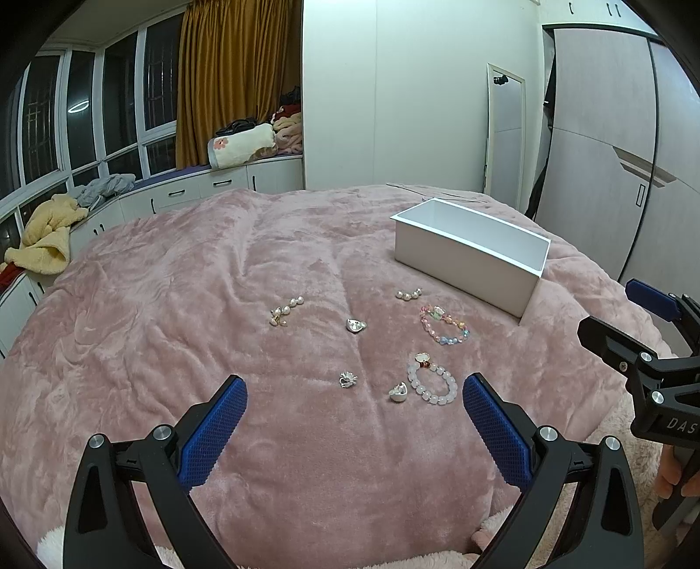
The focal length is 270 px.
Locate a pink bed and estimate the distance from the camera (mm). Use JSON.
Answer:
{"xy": [175, 307], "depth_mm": 338}

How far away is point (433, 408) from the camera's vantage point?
0.928 ft

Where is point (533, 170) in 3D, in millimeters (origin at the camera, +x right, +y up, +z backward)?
(1429, 1040, -1590)

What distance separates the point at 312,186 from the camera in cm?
137.9

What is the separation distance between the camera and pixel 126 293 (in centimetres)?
42.6

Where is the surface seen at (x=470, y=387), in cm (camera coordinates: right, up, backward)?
(5.0, -3.7, -10.3)

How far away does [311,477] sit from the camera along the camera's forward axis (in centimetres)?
20.7

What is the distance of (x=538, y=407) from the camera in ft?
0.899

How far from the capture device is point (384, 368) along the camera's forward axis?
12.83 inches

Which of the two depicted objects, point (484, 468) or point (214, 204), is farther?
point (214, 204)

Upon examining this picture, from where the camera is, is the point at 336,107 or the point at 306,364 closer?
the point at 306,364

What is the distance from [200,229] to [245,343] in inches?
14.32

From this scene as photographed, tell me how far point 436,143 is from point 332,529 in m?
1.782

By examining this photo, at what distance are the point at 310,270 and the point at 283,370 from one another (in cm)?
22.0

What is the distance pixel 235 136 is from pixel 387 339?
66.21 inches

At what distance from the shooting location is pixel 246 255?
20.18 inches

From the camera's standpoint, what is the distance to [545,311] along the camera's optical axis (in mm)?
399

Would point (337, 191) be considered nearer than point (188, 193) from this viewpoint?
Yes
